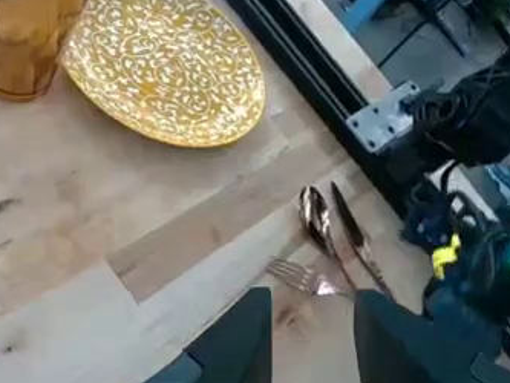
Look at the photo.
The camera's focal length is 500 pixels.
To line up with the slim knife at (357, 239), the gripper must shift right.
To line up with the spoon at (316, 219), the gripper must shift right.
Along the gripper's pointing direction, the fork at (296, 273) lies ahead of the fingertips by 33.0 cm.
The remaining forward travel before the fingers are even with the slim knife at (357, 239) is 40.0 cm.
